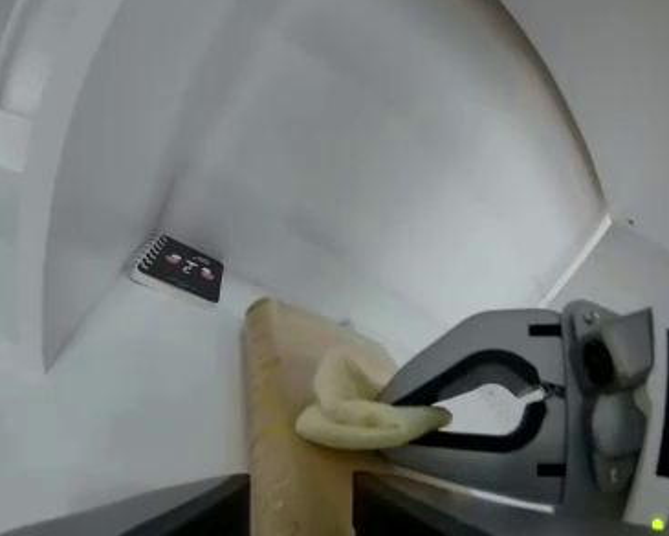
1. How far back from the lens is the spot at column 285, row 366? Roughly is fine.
6 inches.
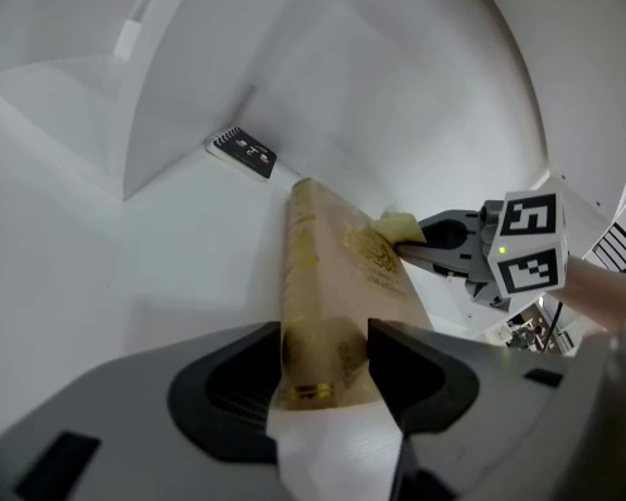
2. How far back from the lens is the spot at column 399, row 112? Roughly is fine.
10 inches.
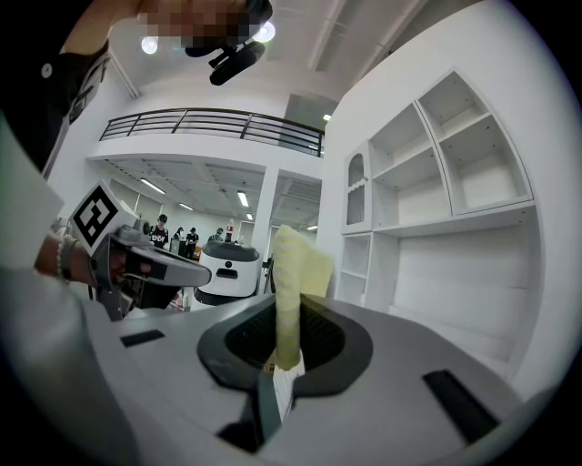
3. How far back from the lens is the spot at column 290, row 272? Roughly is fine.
4 inches.
